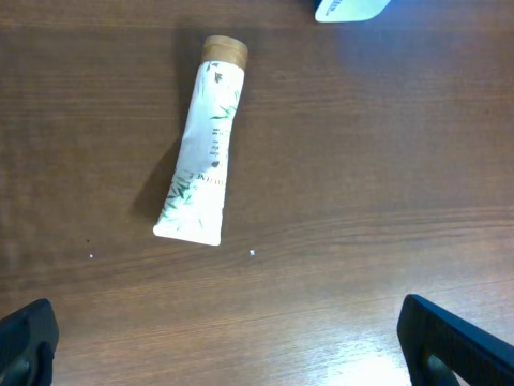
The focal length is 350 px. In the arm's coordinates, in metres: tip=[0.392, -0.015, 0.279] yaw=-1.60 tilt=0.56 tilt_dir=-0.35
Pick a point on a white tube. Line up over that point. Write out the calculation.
White tube: at (190, 221)
Where the gripper would land: (176, 243)
Error right in the picture ~ 0.011 m
Error up in the picture ~ 0.024 m
Picture right, in the arm's axes = (cos(yaw), sin(yaw)) = (cos(-1.60), sin(-1.60)) = (-0.029, -1.000)
Picture up, in the arm's axes = (-sin(yaw), cos(yaw)) = (1.000, -0.029)
Move = error right * picture right + error up * picture up = 0.011 * (-0.029, -1.000) + 0.024 * (1.000, -0.029) = (0.024, -0.012) m
Goal = tip + move = (0.392, -0.015) + (0.024, -0.012) = (0.416, -0.027) m
Length of the move = sqrt(0.024**2 + (-0.012)**2) = 0.027 m
Lined up already (within 0.02 m)? 0.027 >= 0.02, so no
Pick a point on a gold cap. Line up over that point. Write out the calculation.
Gold cap: at (223, 48)
Where the gripper would land: (176, 243)
Error right in the picture ~ 0.039 m
Error up in the picture ~ 0.197 m
Picture right, in the arm's axes = (cos(yaw), sin(yaw)) = (cos(-1.60), sin(-1.60)) = (-0.029, -1.000)
Picture up, in the arm's axes = (-sin(yaw), cos(yaw)) = (1.000, -0.029)
Move = error right * picture right + error up * picture up = 0.039 * (-0.029, -1.000) + 0.197 * (1.000, -0.029) = (0.196, -0.045) m
Goal = tip + move = (0.392, -0.015) + (0.196, -0.045) = (0.588, -0.060) m
Length of the move = sqrt(0.196**2 + (-0.045)**2) = 0.201 m
Lined up already (within 0.02 m)? 0.201 >= 0.02, so no
